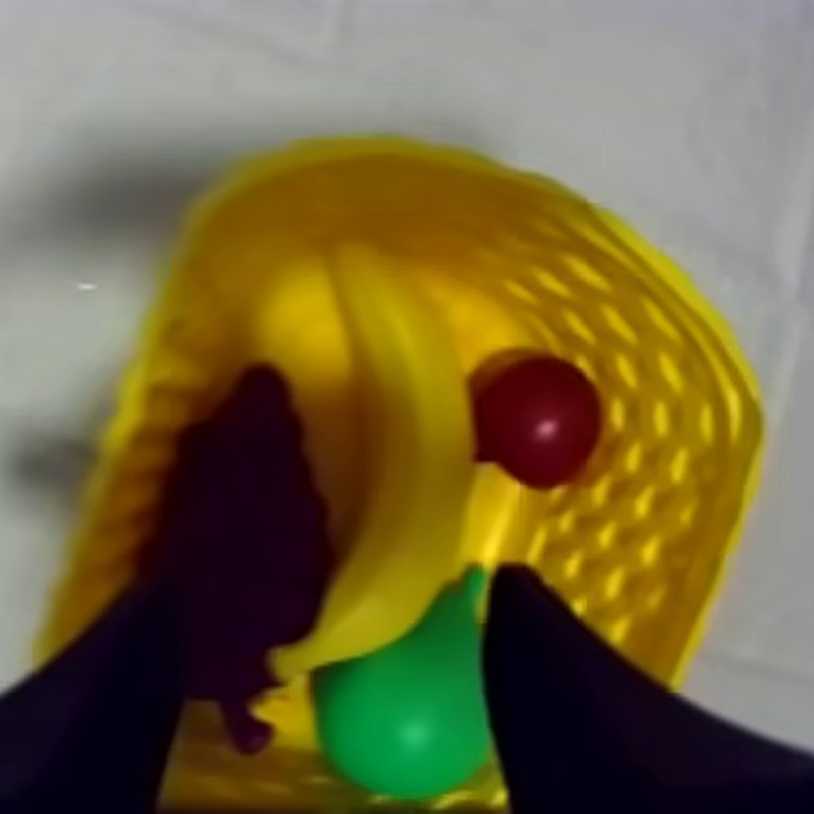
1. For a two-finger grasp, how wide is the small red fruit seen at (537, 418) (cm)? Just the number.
4.4
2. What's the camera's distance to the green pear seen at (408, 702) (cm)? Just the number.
26.0
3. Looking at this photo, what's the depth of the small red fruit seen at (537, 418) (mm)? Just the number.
280
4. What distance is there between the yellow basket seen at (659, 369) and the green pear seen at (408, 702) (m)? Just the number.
0.135
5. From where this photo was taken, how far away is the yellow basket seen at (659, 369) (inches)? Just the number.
10.4
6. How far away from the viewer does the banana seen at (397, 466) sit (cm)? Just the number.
27.4
